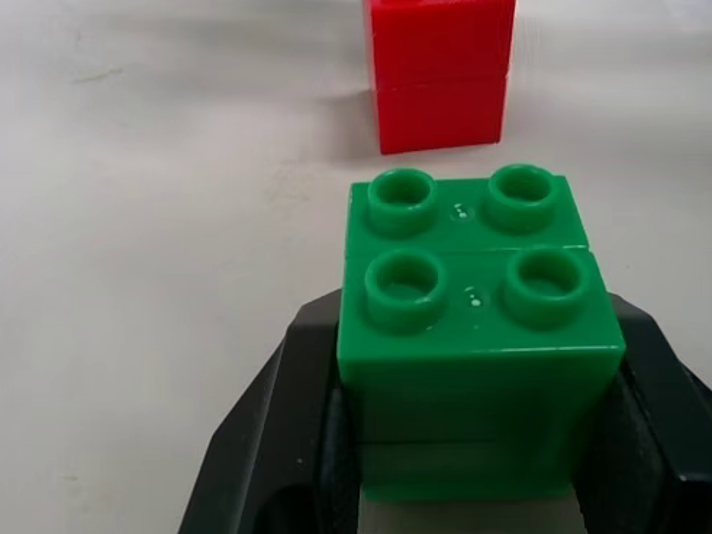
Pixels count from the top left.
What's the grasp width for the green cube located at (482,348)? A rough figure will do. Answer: 3 cm
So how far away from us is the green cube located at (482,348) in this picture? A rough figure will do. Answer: 6 cm
